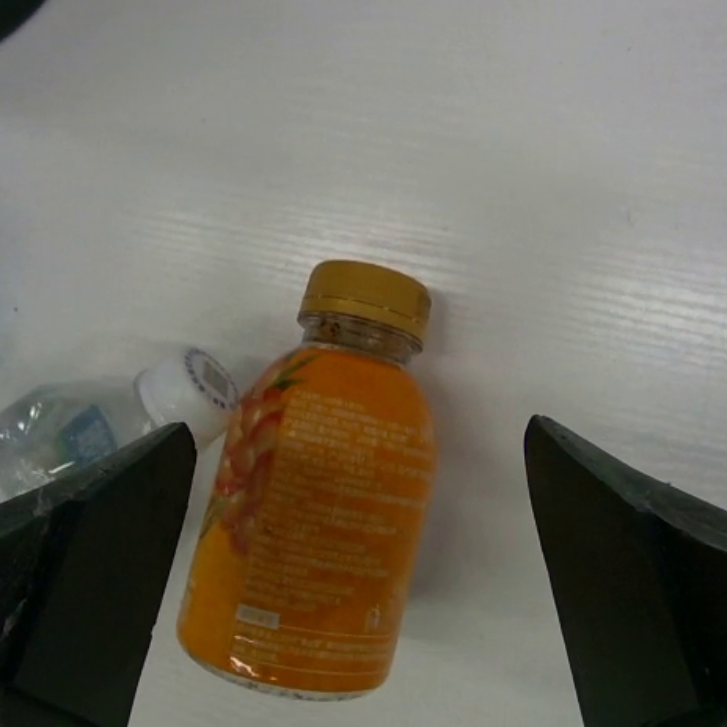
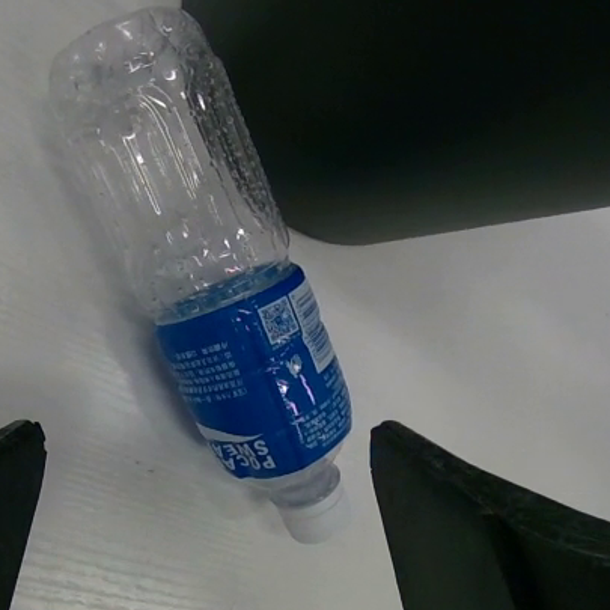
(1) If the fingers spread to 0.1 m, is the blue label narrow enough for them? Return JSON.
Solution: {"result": true}
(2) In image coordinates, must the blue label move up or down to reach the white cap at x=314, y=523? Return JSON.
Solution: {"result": "down"}
